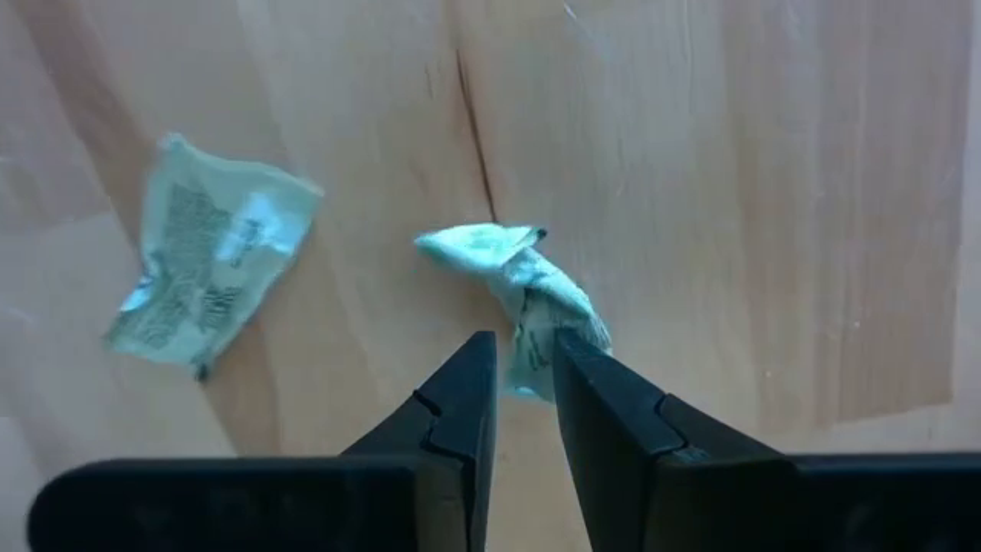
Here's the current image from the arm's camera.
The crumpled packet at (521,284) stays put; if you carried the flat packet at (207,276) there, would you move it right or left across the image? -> right
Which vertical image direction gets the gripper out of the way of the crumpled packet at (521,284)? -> down
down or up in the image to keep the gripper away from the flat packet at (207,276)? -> down
